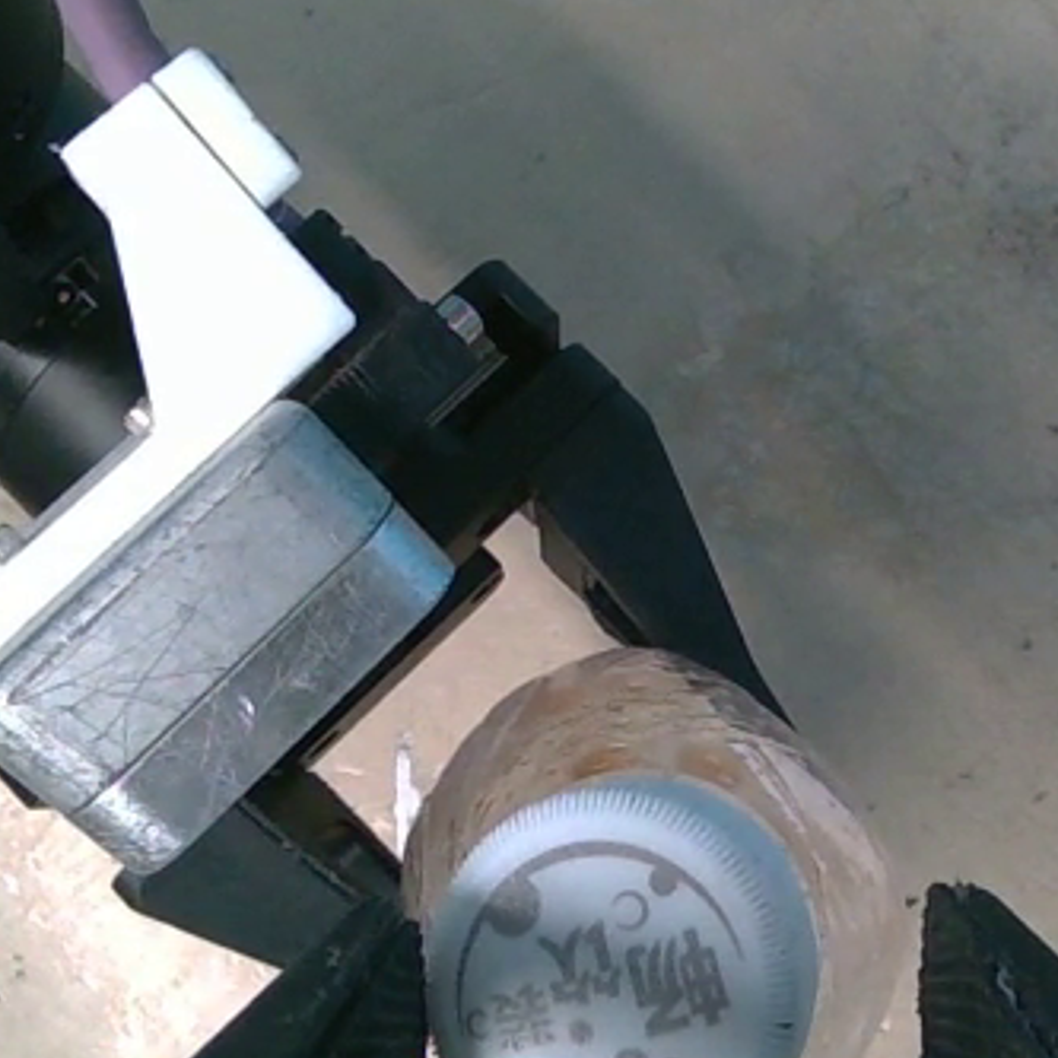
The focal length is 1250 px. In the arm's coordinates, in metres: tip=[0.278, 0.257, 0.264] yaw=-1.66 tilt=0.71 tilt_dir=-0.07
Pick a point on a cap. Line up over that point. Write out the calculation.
Cap: pixel (621, 983)
Where the gripper would land: (677, 956)
Error right in the picture ≈ -0.005 m
Error up in the picture ≈ -0.001 m
Picture right, in the arm's axes = (cos(yaw), sin(yaw)) = (cos(-1.66), sin(-1.66)) = (-0.089, -0.996)
Picture up, in the arm's axes = (-sin(yaw), cos(yaw)) = (0.996, -0.089)
Move = error right × picture right + error up × picture up = -0.005 × (-0.089, -0.996) + (-0.001) × (0.996, -0.089) = (-0.001, 0.005) m
Target = tip + move = (0.278, 0.257) + (-0.001, 0.005) = (0.277, 0.262) m
Distance to move = √((-0.001)² + 0.005²) = 0.005 m
Lined up before the move (within 0.02 m)? 0.005 < 0.02, so yes
